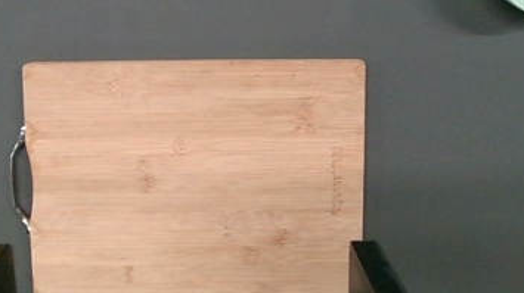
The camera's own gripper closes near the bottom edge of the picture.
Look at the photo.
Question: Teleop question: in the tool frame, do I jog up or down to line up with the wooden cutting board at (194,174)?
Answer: down

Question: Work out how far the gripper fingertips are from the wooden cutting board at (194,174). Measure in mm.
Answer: 399

